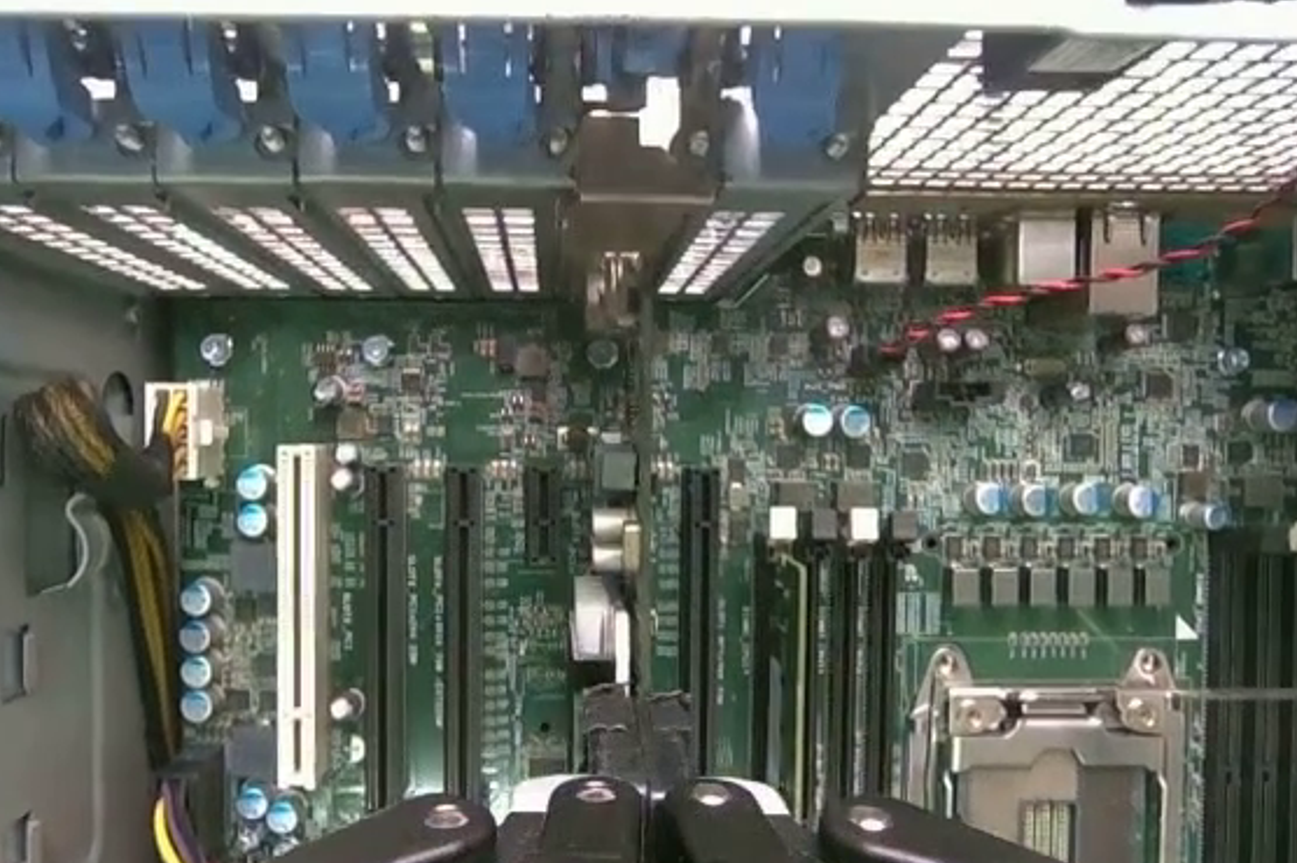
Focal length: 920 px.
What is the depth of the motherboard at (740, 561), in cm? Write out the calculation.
Physical size ≈ 27.4 cm
Edge pixels: (182, 555), (1208, 567)
Size in the image = √((1208 − 182)² + (567 − 555)²) = 1026 px
Distance = focal length × physical size / size in the image = 920 × 27.4 / 1026 = 24.6 cm
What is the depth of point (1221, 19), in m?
0.094
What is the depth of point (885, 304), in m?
0.240
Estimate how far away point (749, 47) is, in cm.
12.0
